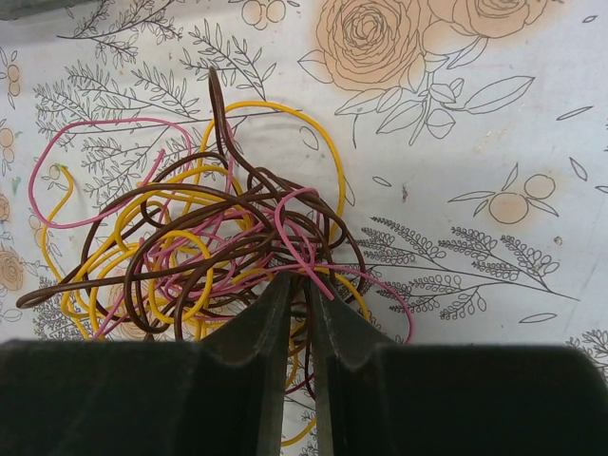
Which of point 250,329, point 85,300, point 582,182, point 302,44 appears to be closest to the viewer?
point 250,329

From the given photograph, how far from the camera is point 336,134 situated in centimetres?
14.0

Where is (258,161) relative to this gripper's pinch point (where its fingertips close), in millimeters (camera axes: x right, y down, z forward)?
(-17, -48, 5)

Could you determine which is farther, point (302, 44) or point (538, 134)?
point (302, 44)

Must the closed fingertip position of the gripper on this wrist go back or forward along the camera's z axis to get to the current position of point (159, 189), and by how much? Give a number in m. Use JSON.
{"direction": "back", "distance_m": 0.019}

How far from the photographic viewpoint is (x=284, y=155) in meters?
0.15

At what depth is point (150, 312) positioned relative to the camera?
0.16m

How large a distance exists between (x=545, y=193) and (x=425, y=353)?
109 millimetres

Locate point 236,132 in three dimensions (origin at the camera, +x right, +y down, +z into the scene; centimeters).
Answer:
(-2.9, -4.2, 15.6)

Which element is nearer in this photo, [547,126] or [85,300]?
[547,126]

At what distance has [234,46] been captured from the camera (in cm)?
15.0

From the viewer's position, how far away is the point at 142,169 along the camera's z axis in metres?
0.18

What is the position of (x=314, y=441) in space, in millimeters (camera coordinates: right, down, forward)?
(5, 94, 166)

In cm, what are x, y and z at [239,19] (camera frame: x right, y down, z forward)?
(-2.6, -8.5, 14.7)

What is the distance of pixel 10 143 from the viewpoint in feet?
0.70

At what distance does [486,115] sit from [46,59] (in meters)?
0.21

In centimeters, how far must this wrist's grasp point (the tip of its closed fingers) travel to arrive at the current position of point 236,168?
5.4

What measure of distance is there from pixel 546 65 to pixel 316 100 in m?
0.07

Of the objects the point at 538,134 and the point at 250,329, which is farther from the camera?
the point at 538,134

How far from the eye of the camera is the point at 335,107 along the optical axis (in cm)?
13.9

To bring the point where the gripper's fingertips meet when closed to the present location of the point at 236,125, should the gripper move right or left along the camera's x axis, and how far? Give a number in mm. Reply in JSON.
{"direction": "left", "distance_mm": 27}

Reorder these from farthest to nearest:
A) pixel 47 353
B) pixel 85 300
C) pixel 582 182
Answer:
pixel 85 300 > pixel 582 182 > pixel 47 353

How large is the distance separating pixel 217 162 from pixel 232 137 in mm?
13

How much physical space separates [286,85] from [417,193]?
6.5 cm

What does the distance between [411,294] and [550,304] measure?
0.147 ft

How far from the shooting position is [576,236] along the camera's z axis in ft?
0.38

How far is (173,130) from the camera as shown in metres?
0.17
